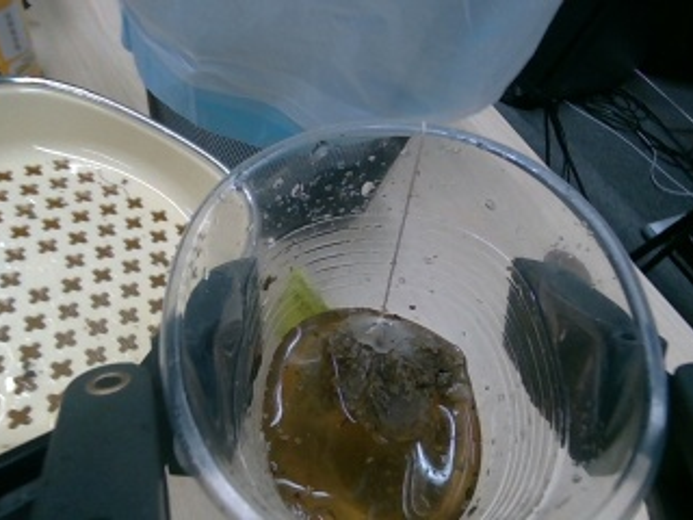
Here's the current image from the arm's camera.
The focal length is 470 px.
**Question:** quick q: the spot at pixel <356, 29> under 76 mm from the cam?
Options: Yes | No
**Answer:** No

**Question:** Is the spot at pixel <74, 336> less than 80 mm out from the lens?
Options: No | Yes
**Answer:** No

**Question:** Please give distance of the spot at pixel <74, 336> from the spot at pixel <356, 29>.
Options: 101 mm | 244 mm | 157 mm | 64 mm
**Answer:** 157 mm

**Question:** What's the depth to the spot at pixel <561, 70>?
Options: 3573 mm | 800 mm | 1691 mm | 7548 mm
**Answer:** 1691 mm

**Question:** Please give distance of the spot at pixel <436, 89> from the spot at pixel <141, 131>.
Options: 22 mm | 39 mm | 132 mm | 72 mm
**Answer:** 132 mm

